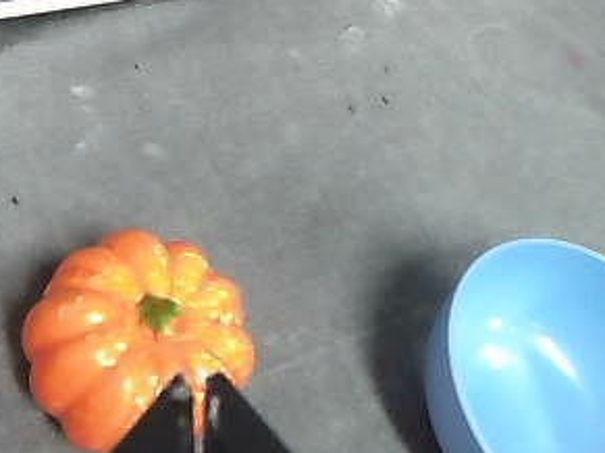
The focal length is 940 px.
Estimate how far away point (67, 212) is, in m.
0.401
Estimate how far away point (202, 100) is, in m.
0.461
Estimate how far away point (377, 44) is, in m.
0.529
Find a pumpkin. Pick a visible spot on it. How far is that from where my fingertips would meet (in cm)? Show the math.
Where the fingertips would meet: at (208, 404), depth ≈ 12.3 cm
Pumpkin: at (125, 333), depth ≈ 33.3 cm
Forward = object depth - fingertip depth = 33.3 - 12.3 = 21.0 cm
Right of the fingertips ≈ -2.8 cm
Down from the fingertips ≈ 2.5 cm
Distance = √(forward² + right² + down²) = √(21.0² + (-2.8)² + 2.5²) = 21.3 cm
